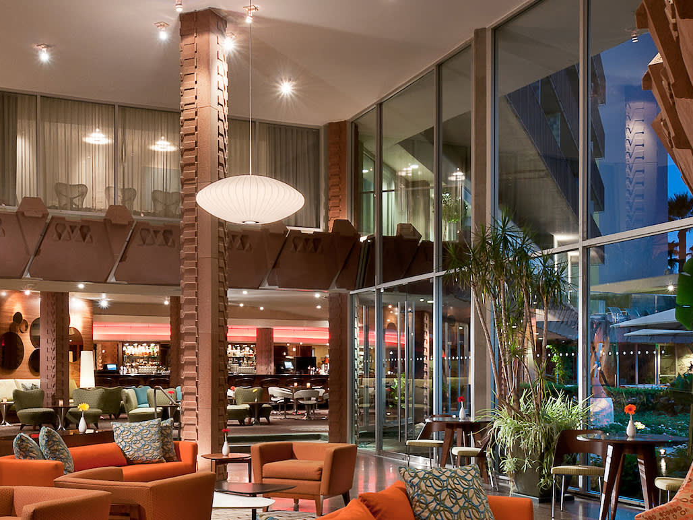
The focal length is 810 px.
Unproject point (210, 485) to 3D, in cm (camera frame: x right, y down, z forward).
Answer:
(-97, 160, 557)

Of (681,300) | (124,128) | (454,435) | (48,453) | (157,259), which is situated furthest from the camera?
(124,128)

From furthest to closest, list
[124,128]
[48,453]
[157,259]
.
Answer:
[124,128] > [157,259] > [48,453]

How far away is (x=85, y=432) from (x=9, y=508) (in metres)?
6.69

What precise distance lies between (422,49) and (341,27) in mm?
1273

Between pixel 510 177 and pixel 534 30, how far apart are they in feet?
5.31

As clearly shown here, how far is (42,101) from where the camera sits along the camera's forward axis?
1288cm

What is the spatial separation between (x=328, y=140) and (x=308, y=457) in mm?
7232

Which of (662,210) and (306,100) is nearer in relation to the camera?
(662,210)

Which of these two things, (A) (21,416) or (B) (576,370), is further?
(A) (21,416)

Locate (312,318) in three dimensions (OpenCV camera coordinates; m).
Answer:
(-0.98, 1.70, 22.83)

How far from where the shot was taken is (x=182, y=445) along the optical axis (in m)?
7.46

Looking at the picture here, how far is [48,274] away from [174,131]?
4.08m

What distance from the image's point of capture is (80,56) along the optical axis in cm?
1107

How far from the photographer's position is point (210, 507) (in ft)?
18.1

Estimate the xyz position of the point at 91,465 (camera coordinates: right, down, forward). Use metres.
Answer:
(-2.18, 1.76, 6.70)

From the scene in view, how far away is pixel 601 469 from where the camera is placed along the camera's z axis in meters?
7.39

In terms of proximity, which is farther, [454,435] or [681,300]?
[454,435]

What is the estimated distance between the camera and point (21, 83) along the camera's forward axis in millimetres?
12274

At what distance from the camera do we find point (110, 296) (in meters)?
16.1

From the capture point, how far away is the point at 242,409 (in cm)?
1923

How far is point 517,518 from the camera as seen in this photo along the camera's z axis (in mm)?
4207

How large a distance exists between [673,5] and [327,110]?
981 cm
